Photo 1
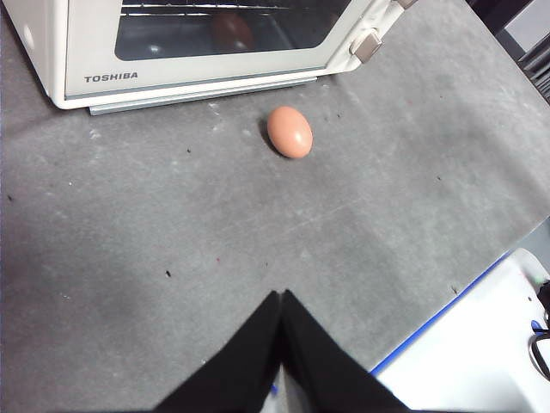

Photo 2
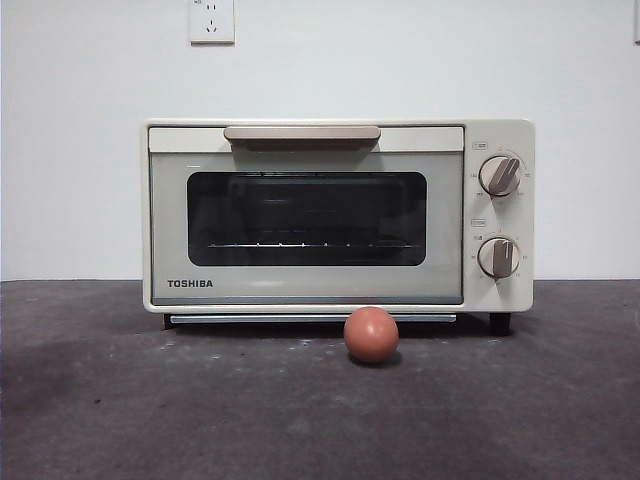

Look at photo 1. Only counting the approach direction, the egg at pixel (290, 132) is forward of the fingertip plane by 30.0 cm.
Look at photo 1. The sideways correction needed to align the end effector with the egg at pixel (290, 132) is 0.8 cm right.
